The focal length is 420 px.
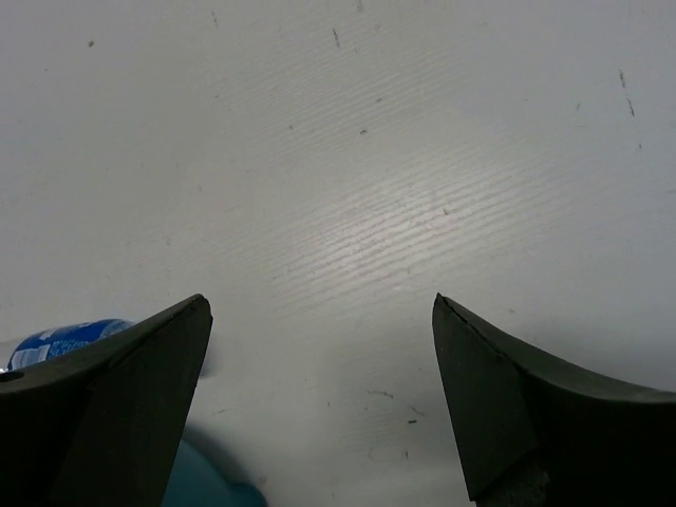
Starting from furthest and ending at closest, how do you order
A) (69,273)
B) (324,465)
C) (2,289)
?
(2,289) > (69,273) > (324,465)

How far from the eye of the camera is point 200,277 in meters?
0.295

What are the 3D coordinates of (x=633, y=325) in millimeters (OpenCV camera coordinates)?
(147, 33, 203)

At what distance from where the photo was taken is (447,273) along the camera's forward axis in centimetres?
23.6

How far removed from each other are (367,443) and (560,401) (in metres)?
0.201

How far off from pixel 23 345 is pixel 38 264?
0.356 ft

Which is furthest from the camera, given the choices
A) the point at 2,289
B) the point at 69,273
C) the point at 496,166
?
the point at 2,289

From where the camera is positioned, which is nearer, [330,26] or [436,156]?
[436,156]

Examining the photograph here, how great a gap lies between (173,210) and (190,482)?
0.184 metres

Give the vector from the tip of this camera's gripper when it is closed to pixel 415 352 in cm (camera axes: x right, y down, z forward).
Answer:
(5.1, 3.7, 9.0)

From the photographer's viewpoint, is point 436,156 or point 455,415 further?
point 436,156

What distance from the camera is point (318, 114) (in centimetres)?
27.1

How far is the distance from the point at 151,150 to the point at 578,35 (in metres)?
0.294

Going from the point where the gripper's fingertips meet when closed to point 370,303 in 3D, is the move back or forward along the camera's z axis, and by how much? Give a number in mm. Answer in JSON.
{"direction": "forward", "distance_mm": 101}

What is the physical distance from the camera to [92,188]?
338 millimetres

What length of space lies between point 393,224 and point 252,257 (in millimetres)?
98

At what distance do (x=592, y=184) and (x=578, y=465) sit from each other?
0.193 metres

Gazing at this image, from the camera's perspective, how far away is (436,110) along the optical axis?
24.5cm

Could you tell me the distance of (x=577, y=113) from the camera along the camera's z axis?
21.9cm

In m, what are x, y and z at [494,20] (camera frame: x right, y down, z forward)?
(0.091, -0.138, 0.237)

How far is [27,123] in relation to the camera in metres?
0.372

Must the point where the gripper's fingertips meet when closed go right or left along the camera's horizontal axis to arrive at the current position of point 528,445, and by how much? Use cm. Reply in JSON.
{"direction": "right", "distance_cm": 4.1}

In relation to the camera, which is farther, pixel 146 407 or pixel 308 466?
pixel 308 466

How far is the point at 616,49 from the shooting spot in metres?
0.214

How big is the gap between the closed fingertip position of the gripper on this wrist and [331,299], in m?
0.110

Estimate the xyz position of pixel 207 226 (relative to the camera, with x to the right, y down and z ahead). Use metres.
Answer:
(-0.094, -0.024, 0.296)

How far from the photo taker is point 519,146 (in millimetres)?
228
